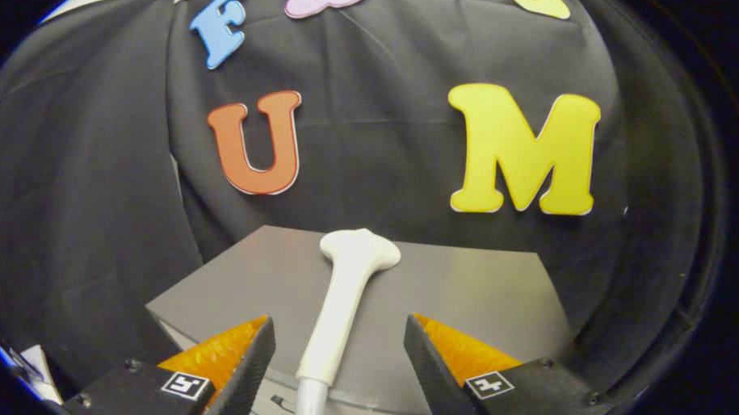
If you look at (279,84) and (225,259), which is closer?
(225,259)

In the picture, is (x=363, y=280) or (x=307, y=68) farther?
(x=307, y=68)

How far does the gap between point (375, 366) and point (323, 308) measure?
0.272 ft

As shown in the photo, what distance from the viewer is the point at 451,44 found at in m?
0.43

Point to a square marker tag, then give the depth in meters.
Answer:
[185,385], 0.050 meters

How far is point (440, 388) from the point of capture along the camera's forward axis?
0.256ft

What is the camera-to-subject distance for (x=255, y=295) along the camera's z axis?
0.27m

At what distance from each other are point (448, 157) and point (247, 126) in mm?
517

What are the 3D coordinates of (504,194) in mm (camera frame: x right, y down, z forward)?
(291, -35, 505)

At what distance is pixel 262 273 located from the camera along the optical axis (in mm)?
323

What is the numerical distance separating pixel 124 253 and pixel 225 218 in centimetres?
35.9

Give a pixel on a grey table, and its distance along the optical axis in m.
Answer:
(483,287), 0.290 m

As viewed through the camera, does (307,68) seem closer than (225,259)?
No

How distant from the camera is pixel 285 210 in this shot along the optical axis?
0.69 m

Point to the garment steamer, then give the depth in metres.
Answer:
(337, 312), 0.221 metres

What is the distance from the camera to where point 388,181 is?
59.4 centimetres

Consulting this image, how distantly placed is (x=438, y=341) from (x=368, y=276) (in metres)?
0.18

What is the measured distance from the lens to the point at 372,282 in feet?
1.02

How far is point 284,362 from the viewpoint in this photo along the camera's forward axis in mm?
180

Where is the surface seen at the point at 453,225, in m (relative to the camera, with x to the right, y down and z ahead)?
(0.192, 0.046, 0.570)
